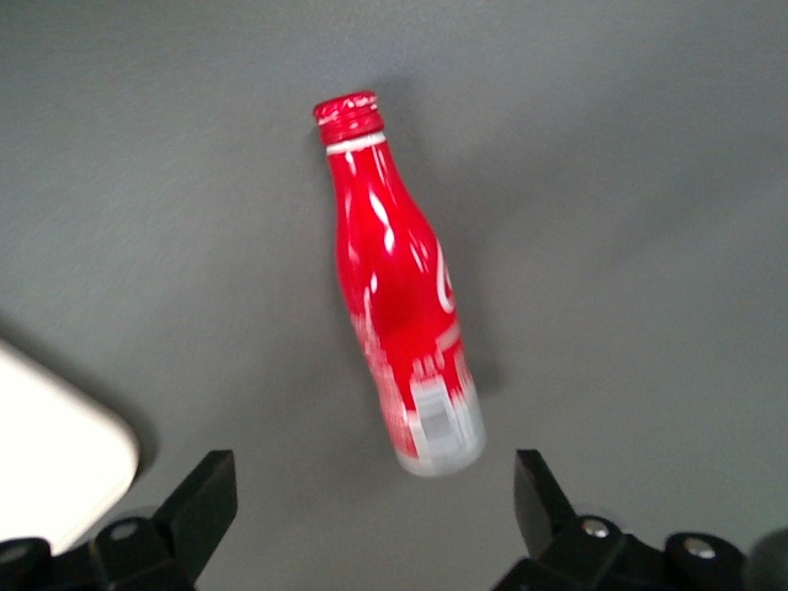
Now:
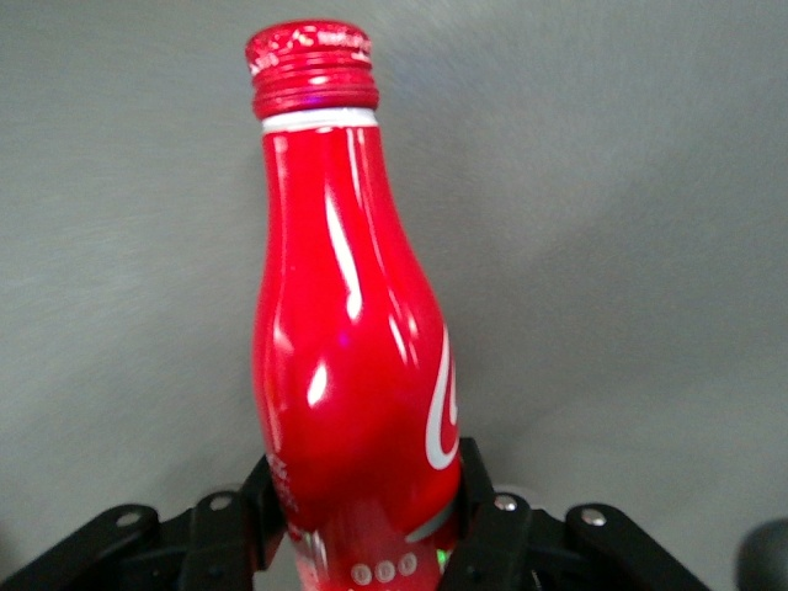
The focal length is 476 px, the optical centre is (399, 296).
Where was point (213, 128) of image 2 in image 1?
[250, 143]
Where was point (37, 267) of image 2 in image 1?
[144, 242]
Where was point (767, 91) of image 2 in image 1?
[618, 89]
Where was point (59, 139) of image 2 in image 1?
[151, 158]
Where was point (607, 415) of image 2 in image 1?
[525, 313]
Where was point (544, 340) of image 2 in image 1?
[478, 266]
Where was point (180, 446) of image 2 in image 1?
[245, 351]
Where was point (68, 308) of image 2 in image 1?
[166, 267]
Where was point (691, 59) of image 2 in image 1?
[565, 71]
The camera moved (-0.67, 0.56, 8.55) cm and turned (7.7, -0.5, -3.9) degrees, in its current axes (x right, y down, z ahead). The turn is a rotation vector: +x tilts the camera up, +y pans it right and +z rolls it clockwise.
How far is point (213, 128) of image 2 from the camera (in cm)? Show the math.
In image 1: (250, 143)
Lens distortion: small
Without the rotation = (250, 143) rotated by (-7.7, 0.5, 3.9) degrees = (268, 202)
Disparity in y = 202 - 128 = 74 px
Pixels from centre = 202 - 296 = -94 px
Depth = (focal length · move down - pixels from centre · move ahead) / disparity = (476 · 0.56 - (-94) · 8.55) / 74 = (266.56 - (-803.7)) / 74 = 1070.26 / 74 = 14.5 cm
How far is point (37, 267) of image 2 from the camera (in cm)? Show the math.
In image 1: (144, 242)
Lens distortion: small
Without the rotation = (144, 242) rotated by (-7.7, 0.5, 3.9) degrees = (153, 289)
Disparity in x = 153 - 37 = 116 px
Pixels from centre = 153 - 399 = -246 px
Depth = (focal length · move right - pixels from centre · move ahead) / disparity = (476 · (-0.67) - (-246) · 8.55) / 116 = (-318.92 - (-2103.3)) / 116 = 1784.38 / 116 = 15.4 cm
